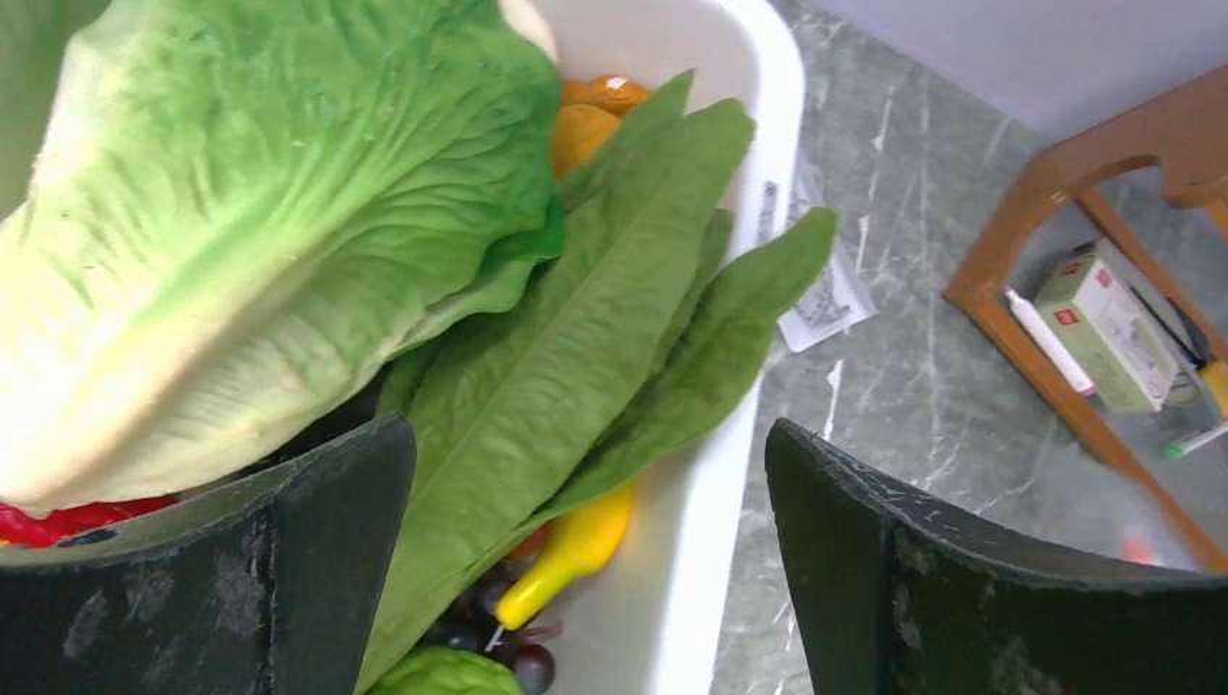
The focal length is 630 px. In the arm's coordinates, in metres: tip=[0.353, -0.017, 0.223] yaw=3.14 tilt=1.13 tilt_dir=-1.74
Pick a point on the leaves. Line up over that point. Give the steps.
Leaves: at (579, 362)
Spot straight below the gripper: (542, 438)
Error right in the picture: about 0.010 m
Error up in the picture: about 0.024 m
Picture right, in the arm's axes = (cos(yaw), sin(yaw)) = (cos(3.14), sin(3.14)) = (-1.000, 0.002)
Picture up, in the arm's axes = (-sin(yaw), cos(yaw)) = (-0.002, -1.000)
Move = error right * picture right + error up * picture up = 0.010 * (-1.000, 0.002) + 0.024 * (-0.002, -1.000) = (-0.010, -0.024) m
Goal = tip + move = (0.353, -0.017) + (-0.010, -0.024) = (0.343, -0.041) m
Length of the move = sqrt((-0.010)^2 + (-0.024)^2) = 0.026 m
Lined up before moving (within 0.02 m)? 0.026 >= 0.02, so no
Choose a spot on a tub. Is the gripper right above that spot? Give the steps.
Tub: at (768, 73)
Spot straight below the gripper: (542, 438)
Error right in the picture: about 0.099 m
Error up in the picture: about 0.164 m
Picture right, in the arm's axes = (cos(yaw), sin(yaw)) = (cos(3.14), sin(3.14)) = (-1.000, 0.002)
Picture up, in the arm's axes = (-sin(yaw), cos(yaw)) = (-0.002, -1.000)
Move = error right * picture right + error up * picture up = 0.099 * (-1.000, 0.002) + 0.164 * (-0.002, -1.000) = (-0.099, -0.164) m
Goal = tip + move = (0.353, -0.017) + (-0.099, -0.164) = (0.254, -0.181) m
Length of the move = sqrt((-0.099)^2 + (-0.164)^2) = 0.192 m
Lined up (within 0.02 m)? 0.192 >= 0.02, so no
